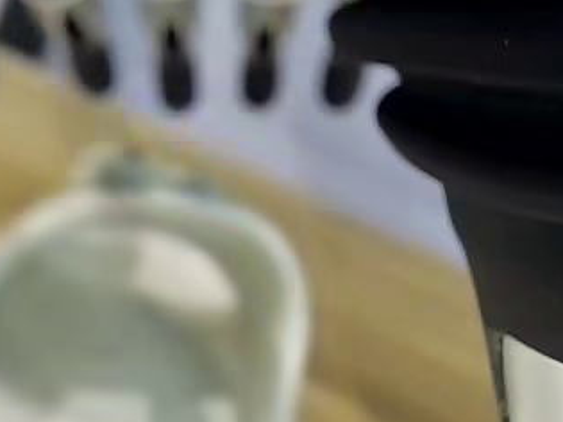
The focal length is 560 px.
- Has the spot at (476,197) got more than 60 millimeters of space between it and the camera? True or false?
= true
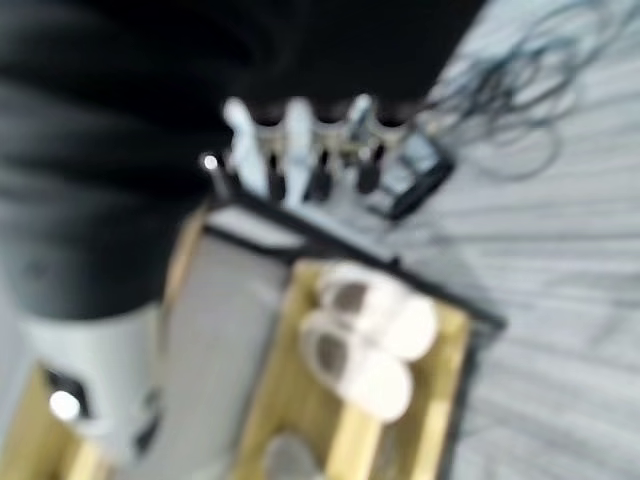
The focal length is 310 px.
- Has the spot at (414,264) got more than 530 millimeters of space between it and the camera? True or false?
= true
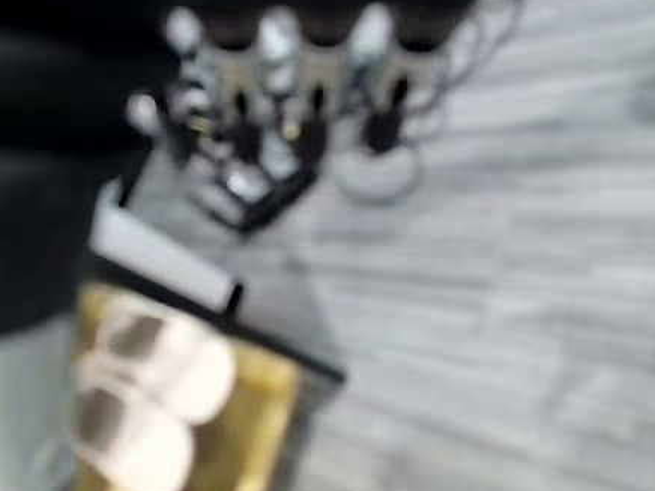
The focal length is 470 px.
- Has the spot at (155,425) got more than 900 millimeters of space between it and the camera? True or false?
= false
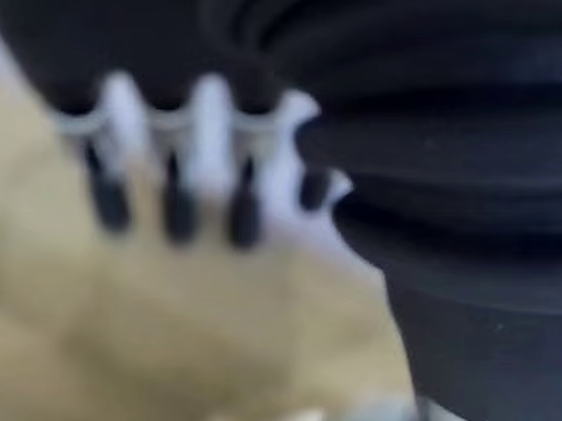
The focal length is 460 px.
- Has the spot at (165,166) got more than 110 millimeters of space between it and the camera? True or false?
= true
